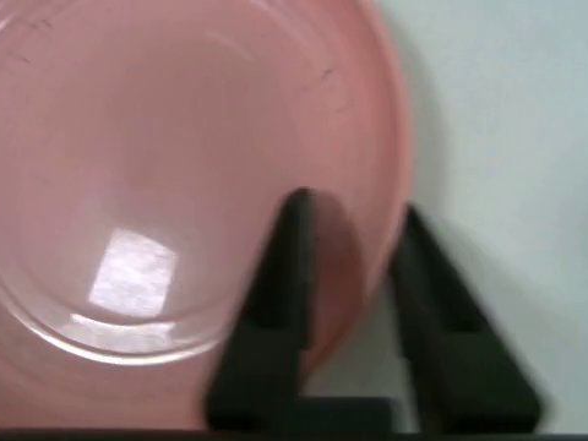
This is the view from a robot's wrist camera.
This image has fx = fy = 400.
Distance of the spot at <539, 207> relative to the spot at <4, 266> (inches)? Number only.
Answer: 8
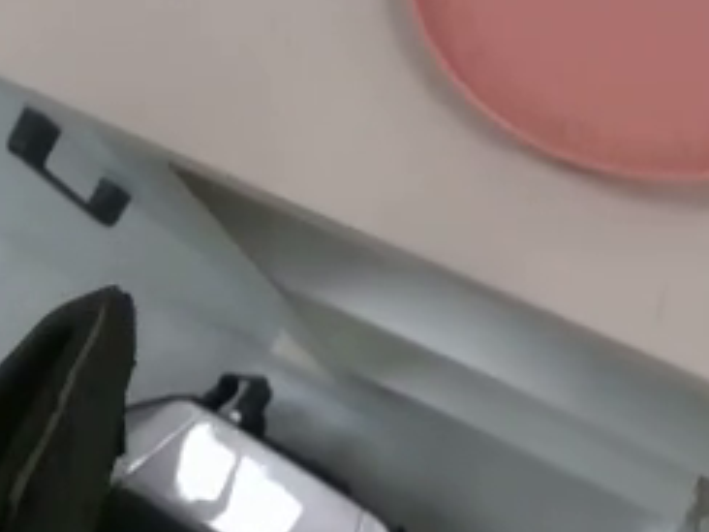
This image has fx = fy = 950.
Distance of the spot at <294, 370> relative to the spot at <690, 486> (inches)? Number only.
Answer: 19
